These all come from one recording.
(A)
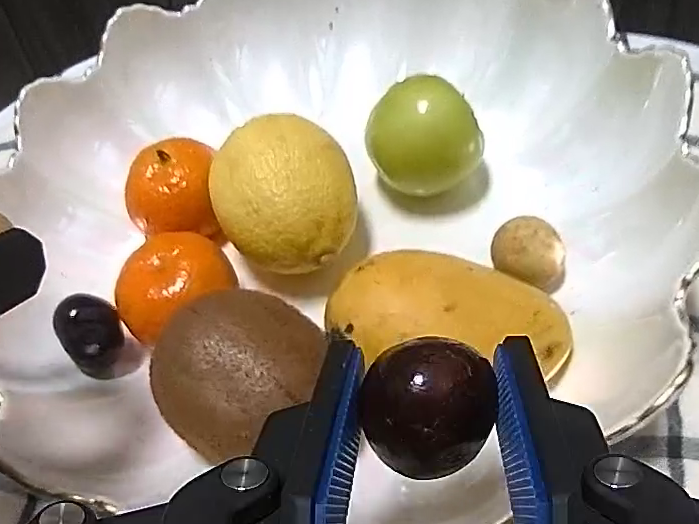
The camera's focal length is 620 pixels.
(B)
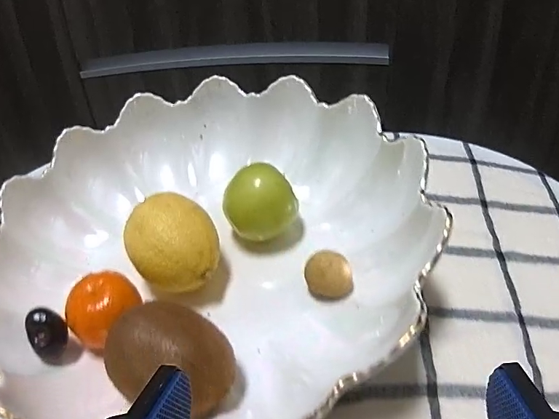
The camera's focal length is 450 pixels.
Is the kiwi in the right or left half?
Left
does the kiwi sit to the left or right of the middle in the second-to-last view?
Left
